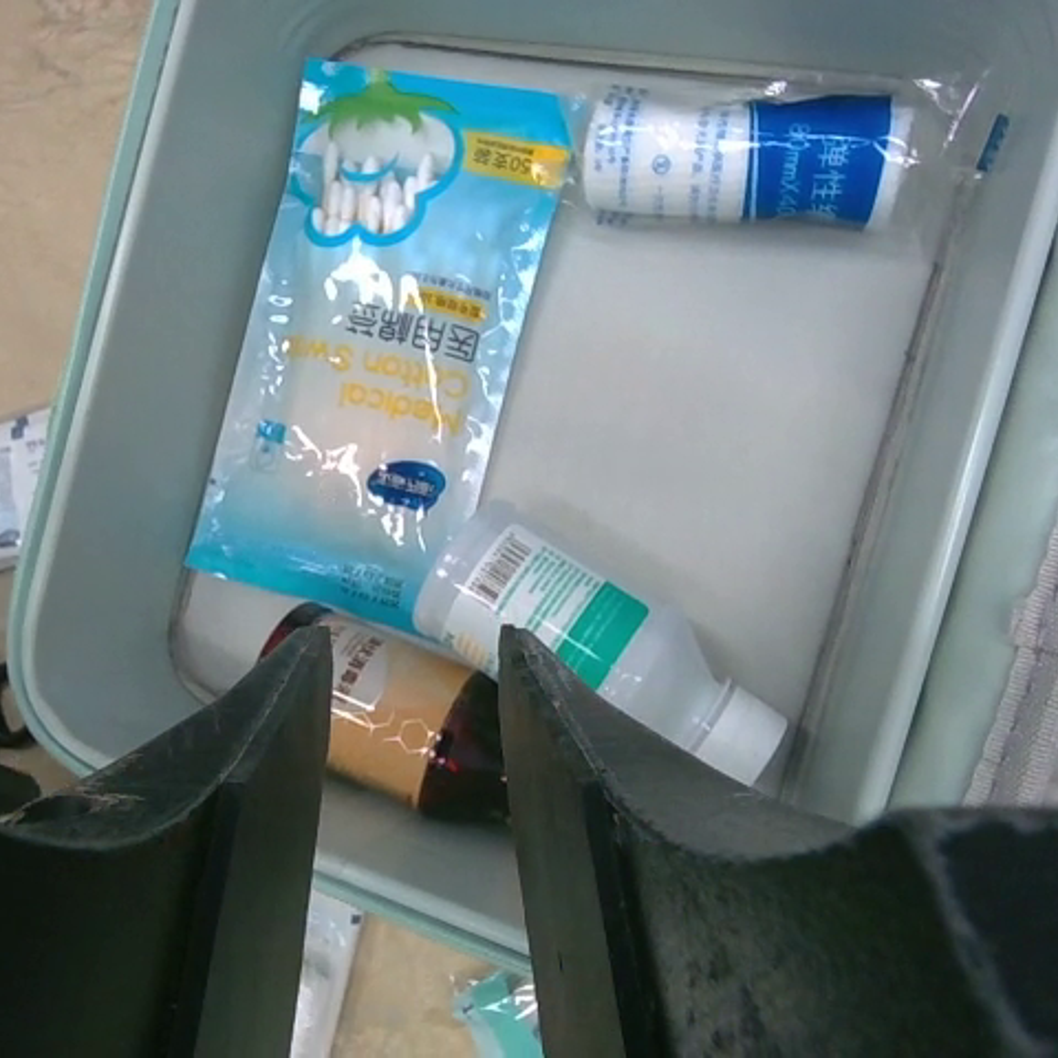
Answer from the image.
The span of the blue label near 821,159 from edge to edge is 0.03 m.
The blue label near 821,159 lies at roughly 0.22 m from the camera.
